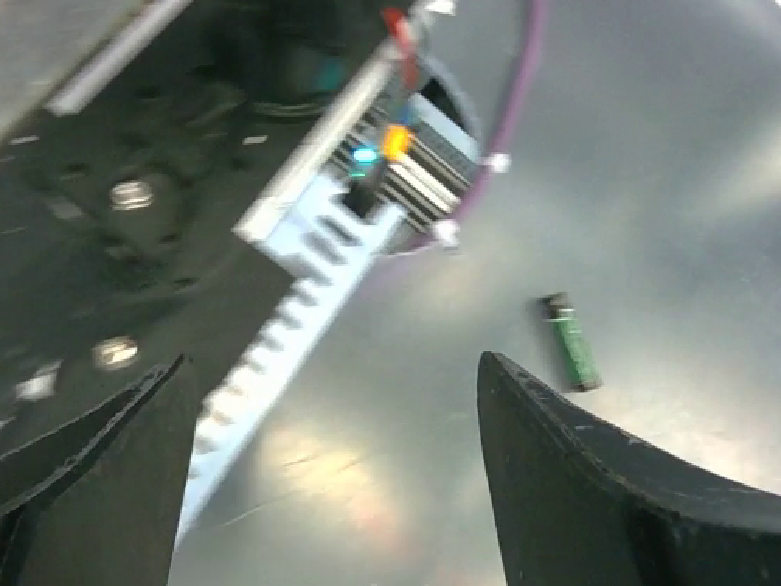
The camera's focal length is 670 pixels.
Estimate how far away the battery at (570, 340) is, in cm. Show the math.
Actual size ≈ 4.3 cm
Edge pixels: (552, 296), (589, 388)
Apparent size = sqrt((589 - 552)^2 + (388 - 296)^2) = 99 px
Distance = focal length * actual size / apparent size = 670 * 4.3 / 99 = 29.1 cm
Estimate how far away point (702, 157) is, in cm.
34.6
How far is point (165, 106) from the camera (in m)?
0.247
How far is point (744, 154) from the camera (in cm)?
35.8
